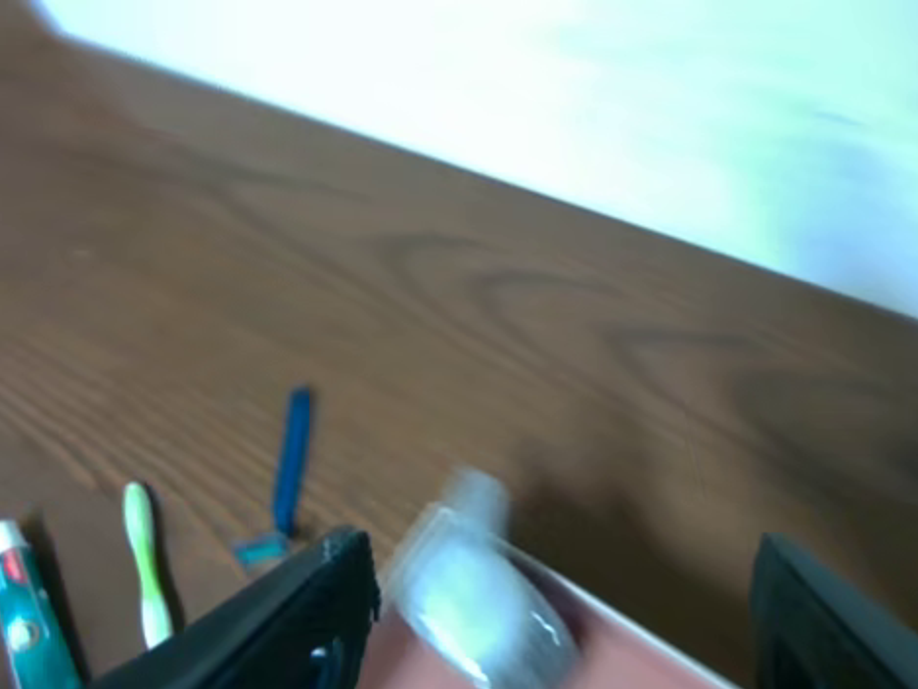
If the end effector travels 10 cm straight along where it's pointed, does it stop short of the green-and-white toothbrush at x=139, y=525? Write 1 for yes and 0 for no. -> 1
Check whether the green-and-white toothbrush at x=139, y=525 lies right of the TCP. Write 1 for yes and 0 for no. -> 0
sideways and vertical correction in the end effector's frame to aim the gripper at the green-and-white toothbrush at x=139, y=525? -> left by 25.6 cm / down by 18.8 cm
